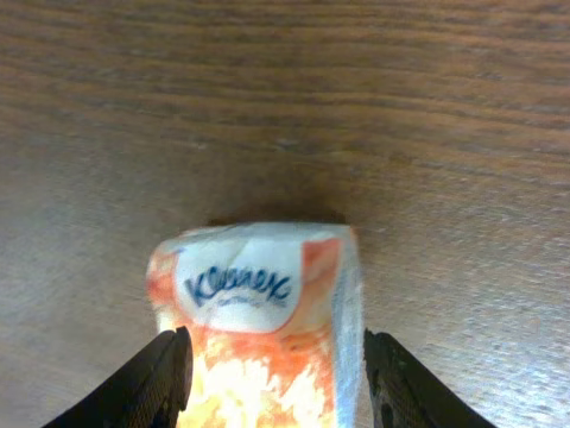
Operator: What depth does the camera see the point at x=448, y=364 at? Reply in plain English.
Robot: That's 4.7 inches.
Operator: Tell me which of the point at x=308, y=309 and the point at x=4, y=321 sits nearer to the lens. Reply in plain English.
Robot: I'd say the point at x=308, y=309.
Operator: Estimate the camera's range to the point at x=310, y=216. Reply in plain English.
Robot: 4.7 inches or so.
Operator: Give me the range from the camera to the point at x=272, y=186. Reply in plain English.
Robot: Estimated at 4.8 inches.
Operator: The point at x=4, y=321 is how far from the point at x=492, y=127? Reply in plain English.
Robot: Straight line: 7.5 inches.
